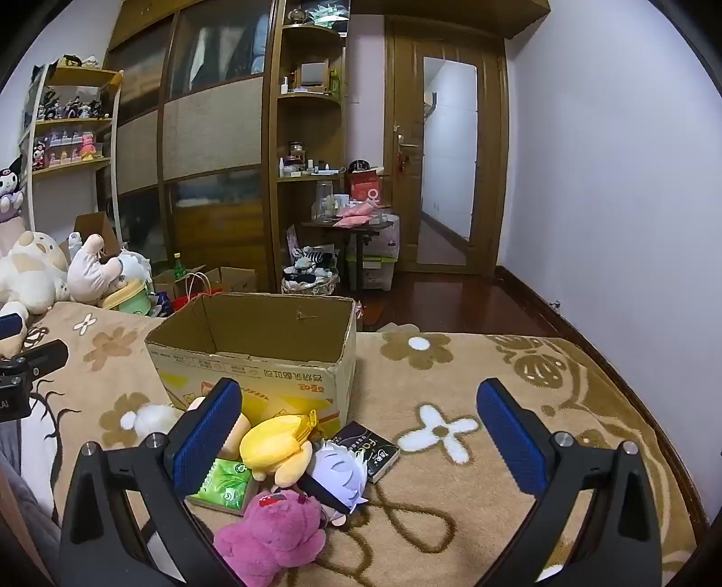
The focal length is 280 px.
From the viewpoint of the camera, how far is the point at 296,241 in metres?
1.551

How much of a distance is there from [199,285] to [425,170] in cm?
161.0

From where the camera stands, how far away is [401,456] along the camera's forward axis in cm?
26.6

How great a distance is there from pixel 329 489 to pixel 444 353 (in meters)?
0.294

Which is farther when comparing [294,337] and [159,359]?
[294,337]

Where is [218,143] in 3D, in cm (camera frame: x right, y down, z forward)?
(-72.5, -80.2, 112.9)

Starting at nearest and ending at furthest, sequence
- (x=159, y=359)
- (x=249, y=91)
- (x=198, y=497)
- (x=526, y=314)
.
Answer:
(x=198, y=497), (x=159, y=359), (x=249, y=91), (x=526, y=314)

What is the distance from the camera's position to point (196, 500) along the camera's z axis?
18.3 cm

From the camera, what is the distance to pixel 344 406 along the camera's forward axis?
0.953 feet

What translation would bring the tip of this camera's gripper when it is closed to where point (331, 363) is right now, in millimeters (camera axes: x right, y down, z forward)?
(-44, 59, 282)

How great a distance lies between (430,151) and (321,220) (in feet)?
3.436

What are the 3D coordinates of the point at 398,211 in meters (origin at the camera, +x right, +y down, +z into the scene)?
(0.270, -0.616, 1.863)

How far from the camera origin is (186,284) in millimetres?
980

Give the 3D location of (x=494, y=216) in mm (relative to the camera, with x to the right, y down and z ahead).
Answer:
(1013, -634, 1864)

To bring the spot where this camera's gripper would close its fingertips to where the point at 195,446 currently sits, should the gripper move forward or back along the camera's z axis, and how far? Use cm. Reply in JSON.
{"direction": "back", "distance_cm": 6.8}

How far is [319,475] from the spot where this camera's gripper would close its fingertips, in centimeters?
13.4

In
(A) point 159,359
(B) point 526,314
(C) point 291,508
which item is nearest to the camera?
(C) point 291,508

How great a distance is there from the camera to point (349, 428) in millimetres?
281

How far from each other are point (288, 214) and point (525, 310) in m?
1.564

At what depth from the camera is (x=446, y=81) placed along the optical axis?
1470 millimetres

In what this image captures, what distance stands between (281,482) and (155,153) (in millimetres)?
1763

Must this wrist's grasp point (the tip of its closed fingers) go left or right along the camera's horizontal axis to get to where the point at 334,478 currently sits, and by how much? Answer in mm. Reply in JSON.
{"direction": "left", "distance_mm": 22}

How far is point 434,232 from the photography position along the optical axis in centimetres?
198.4

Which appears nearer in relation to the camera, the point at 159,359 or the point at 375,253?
the point at 159,359

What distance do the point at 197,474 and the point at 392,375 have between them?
1.141 feet

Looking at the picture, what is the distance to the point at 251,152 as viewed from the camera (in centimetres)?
116.1

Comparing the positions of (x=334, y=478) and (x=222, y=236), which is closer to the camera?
(x=334, y=478)
